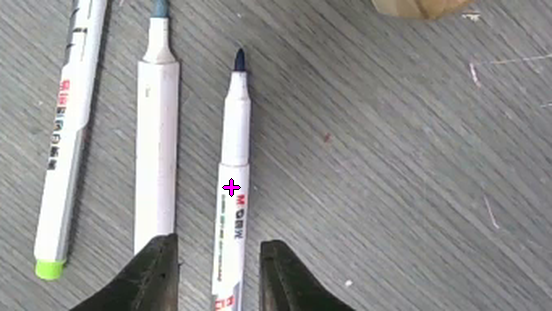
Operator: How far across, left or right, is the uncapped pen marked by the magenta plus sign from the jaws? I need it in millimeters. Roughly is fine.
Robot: Right by 4mm.
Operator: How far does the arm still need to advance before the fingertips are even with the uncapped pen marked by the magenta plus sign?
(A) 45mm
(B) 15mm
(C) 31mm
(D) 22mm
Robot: A
